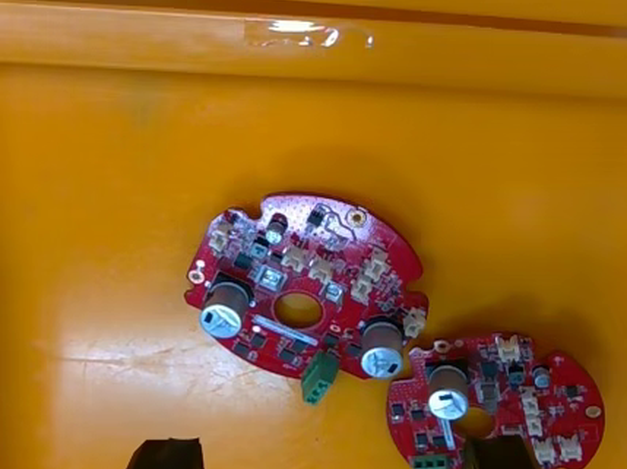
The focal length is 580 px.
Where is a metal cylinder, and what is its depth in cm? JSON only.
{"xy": [446, 392], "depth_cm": 22.5}
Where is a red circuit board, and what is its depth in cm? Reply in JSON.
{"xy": [351, 265], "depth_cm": 21.7}
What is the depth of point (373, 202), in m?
0.222
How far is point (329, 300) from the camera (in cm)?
22.6
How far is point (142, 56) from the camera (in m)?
0.140
